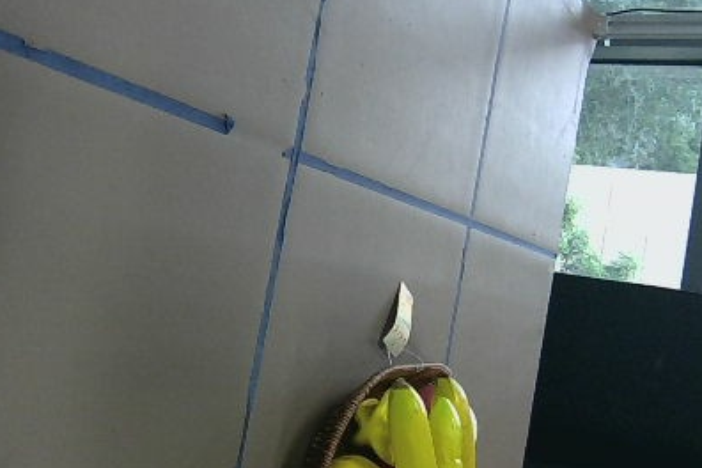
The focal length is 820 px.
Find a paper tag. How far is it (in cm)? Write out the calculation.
Position in the image: (394, 339)
Endpoints: (389, 353), (410, 292)
Size in the image = √((410 - 389)² + (353 - 292)²) = 65 px
Physical size ≈ 7.1 cm
Distance = focal length × physical size / size in the image = 820 × 7.1 / 65 = 89.6 cm
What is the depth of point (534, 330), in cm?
129.1
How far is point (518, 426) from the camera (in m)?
1.28
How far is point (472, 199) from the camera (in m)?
1.01
